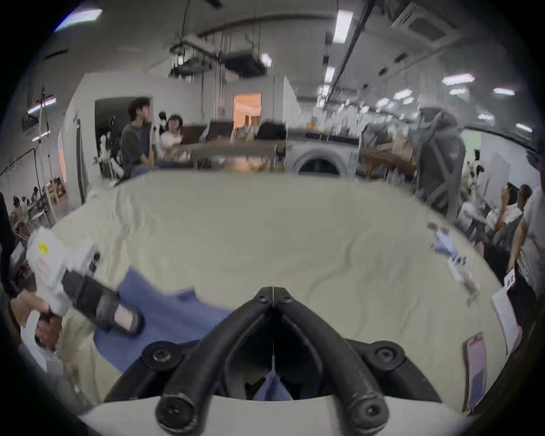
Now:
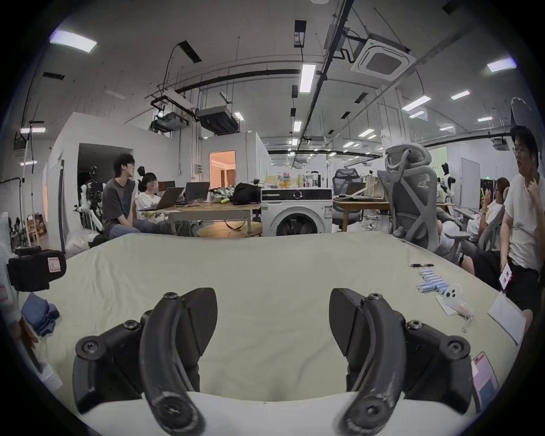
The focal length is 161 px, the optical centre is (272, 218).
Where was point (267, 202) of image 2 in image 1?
[292, 141]
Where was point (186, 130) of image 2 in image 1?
[209, 73]
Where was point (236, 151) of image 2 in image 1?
[262, 94]
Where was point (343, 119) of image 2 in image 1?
[380, 75]
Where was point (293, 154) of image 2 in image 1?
[323, 103]
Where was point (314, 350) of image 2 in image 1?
[323, 274]
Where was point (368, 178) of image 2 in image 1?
[398, 135]
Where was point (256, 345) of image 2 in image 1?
[266, 260]
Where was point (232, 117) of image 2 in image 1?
[258, 61]
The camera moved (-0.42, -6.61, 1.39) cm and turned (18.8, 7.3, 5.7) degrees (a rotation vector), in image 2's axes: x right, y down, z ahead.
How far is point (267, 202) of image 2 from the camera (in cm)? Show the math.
Match in image 1: (292, 141)
Lens distortion: too large to triangulate
Depth by eye: about 127.6 cm
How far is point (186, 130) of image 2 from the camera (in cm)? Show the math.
Match in image 1: (209, 73)
Lens distortion: too large to triangulate
Depth by eye: about 508.1 cm
